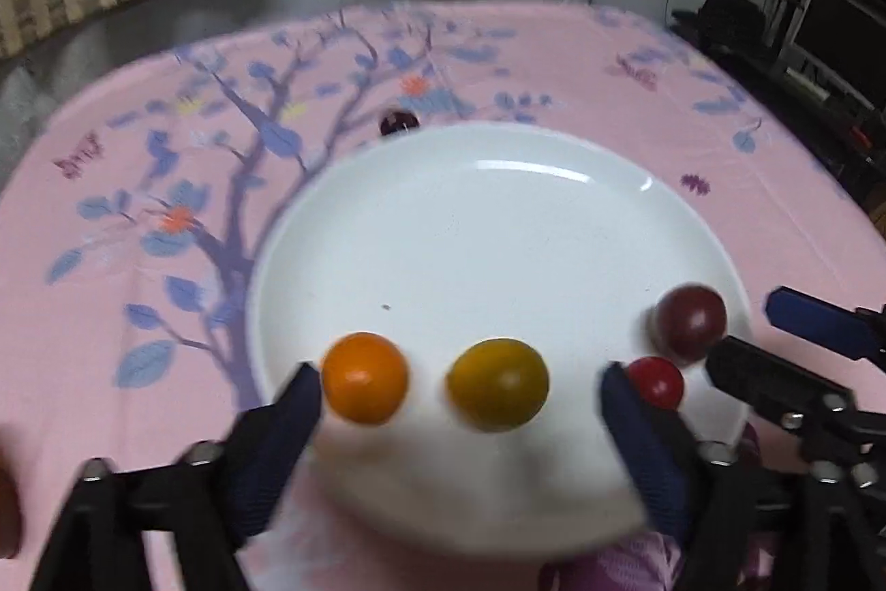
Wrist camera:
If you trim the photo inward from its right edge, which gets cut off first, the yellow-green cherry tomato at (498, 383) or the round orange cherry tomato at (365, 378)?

The yellow-green cherry tomato

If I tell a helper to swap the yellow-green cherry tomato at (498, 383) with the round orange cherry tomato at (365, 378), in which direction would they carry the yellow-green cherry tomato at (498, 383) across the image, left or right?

Left

